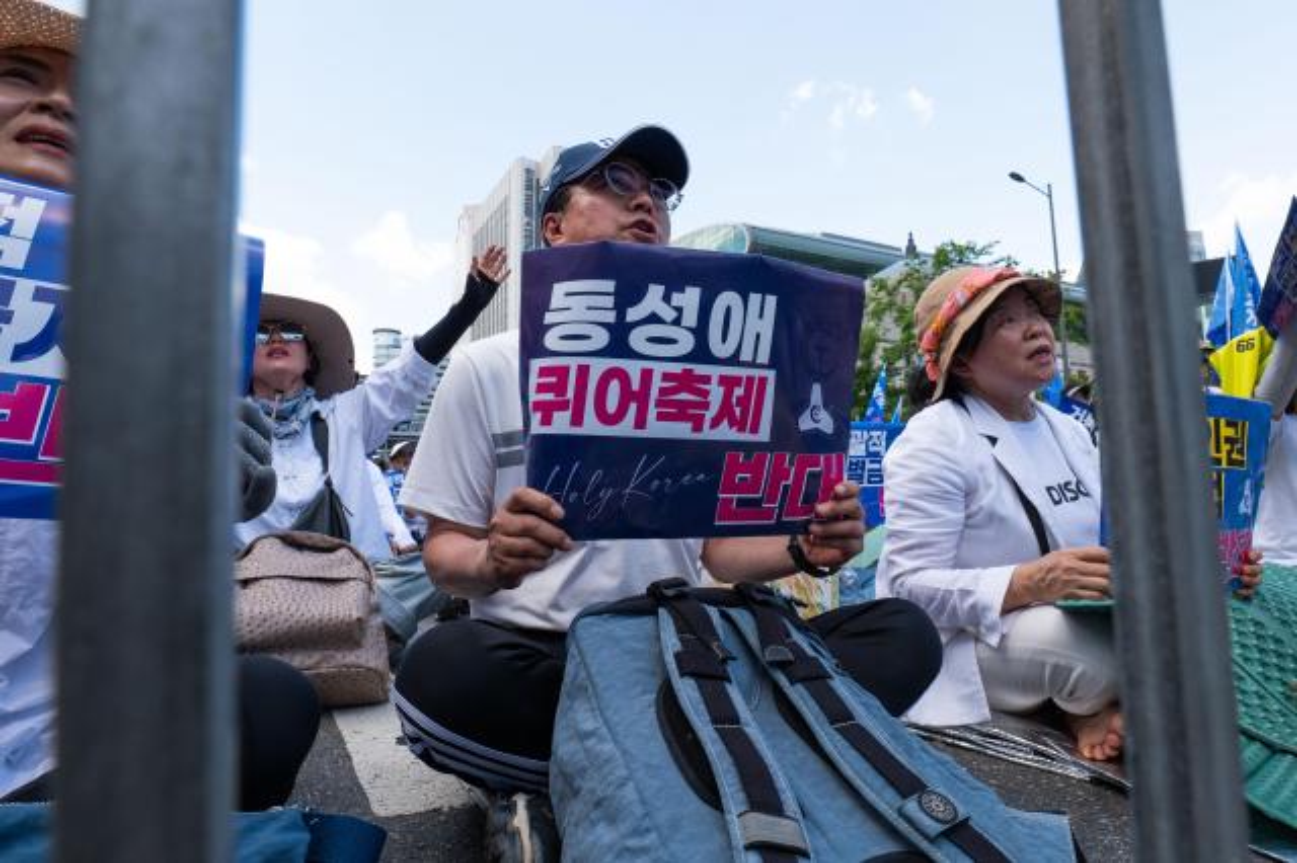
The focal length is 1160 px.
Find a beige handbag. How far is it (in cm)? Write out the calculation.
Location: (313, 612)
Edge pixels: (256, 539), (382, 699)
Apparent span = √((382 - 256)² + (699 - 539)²) = 204 px
Physical span ≈ 36.6 cm
Distance from the camera = focal length × physical span / apparent span = 1160 × 36.6 / 204 = 208.1 cm
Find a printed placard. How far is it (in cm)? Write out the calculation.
Location: (685, 389)
Edge pixels: (519, 369), (848, 406)
Apparent span = √((848 - 519)² + (406 - 369)²) = 331 px
Physical span ≈ 38.7 cm
Distance from the camera = focal length × physical span / apparent span = 1160 × 38.7 / 331 = 135.6 cm
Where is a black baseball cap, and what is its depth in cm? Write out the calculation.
Location: (608, 150)
Edge pixels: (546, 177), (683, 146)
Apparent span = √((683 - 546)² + (177 - 146)²) = 140 px
Physical span ≈ 21.0 cm
Distance from the camera = focal length × physical span / apparent span = 1160 × 21.0 / 140 = 174.0 cm
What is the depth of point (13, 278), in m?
1.166
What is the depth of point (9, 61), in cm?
137.3
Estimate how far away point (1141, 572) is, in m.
0.706
